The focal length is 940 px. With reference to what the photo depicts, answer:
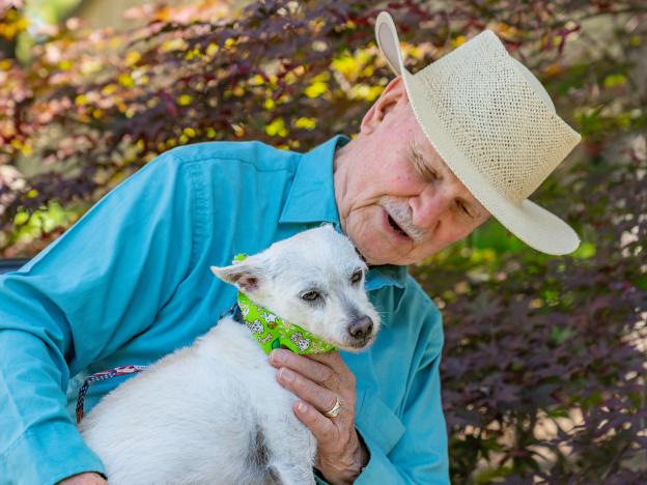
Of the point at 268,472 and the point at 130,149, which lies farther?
the point at 130,149

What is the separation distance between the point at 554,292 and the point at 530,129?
1729mm

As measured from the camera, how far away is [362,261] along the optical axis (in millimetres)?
2493

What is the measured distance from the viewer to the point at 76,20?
16.3ft

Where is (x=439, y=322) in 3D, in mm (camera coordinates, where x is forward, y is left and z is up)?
(2988, -366, -255)

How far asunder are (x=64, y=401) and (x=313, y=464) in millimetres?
661

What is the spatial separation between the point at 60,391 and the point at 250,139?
201cm

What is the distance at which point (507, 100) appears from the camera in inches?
100

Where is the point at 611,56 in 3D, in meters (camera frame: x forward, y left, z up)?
(5.35, -1.62, 1.05)

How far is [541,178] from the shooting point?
108 inches

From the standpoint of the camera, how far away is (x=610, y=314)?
3.92 metres

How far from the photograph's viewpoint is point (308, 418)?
2.32 metres

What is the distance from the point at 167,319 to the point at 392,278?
67 centimetres

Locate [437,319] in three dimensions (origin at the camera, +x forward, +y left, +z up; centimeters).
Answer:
(299, -36, -25)

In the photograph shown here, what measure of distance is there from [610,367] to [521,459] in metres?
0.51

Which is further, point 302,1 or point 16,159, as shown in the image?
point 16,159

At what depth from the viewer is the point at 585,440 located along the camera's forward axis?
3553mm

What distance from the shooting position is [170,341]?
257cm

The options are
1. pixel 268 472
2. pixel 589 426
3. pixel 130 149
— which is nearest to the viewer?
pixel 268 472

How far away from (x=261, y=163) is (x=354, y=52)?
120cm

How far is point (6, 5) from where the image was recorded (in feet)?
15.0

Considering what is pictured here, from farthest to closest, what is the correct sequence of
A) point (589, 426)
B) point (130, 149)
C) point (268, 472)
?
point (130, 149), point (589, 426), point (268, 472)
